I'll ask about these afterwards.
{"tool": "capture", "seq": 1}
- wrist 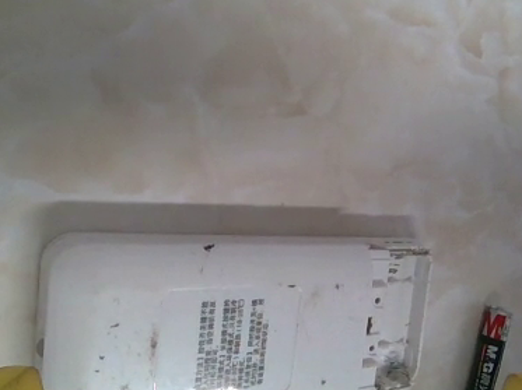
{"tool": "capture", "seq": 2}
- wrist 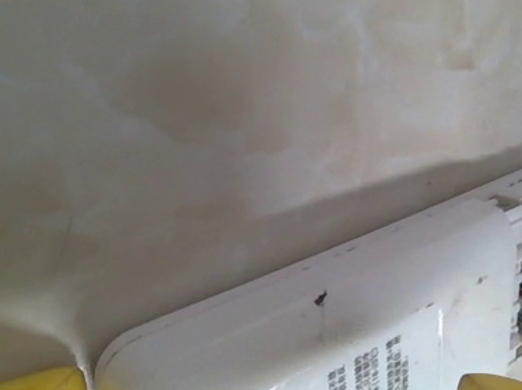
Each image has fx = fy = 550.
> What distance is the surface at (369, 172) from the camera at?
12.0 cm
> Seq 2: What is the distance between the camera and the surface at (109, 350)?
9.4 cm
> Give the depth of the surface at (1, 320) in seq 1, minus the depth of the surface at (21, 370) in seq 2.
4.6 cm
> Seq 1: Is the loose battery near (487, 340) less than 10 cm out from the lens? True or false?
false
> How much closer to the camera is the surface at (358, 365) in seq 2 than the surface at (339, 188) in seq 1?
7.9 cm
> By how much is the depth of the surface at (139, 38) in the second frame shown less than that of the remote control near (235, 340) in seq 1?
6.2 cm
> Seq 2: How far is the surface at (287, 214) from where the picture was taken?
11.0 cm
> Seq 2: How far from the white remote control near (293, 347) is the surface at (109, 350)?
3.2 cm
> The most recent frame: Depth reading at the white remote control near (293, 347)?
9.7 cm
